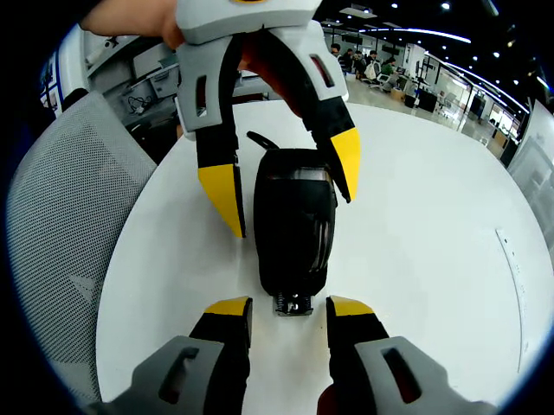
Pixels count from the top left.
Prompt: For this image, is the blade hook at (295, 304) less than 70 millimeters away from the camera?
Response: no

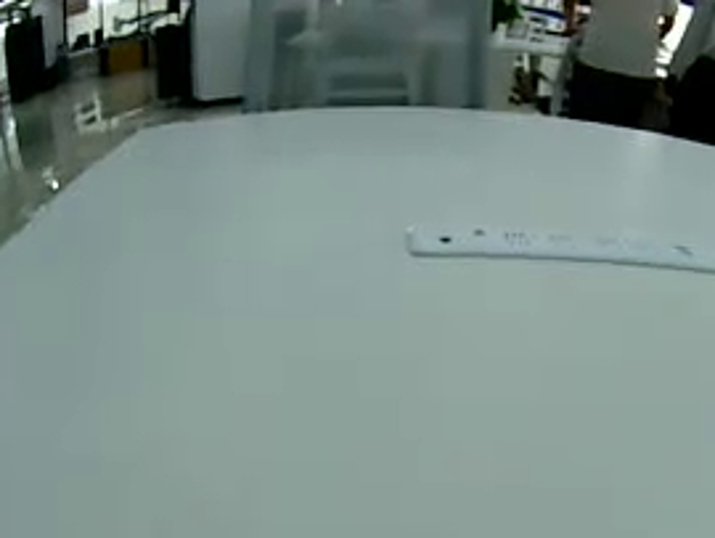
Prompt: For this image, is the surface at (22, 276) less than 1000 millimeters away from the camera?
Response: yes

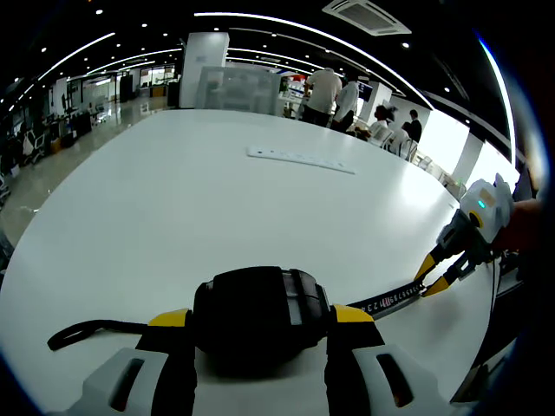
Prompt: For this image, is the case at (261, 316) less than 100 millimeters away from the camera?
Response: yes

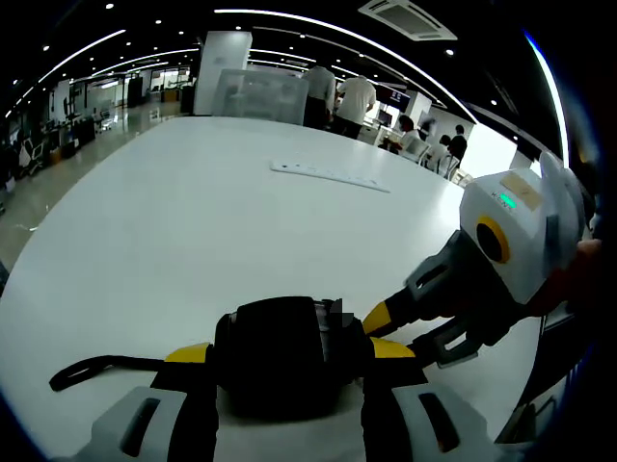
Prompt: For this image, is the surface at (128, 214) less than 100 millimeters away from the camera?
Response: no

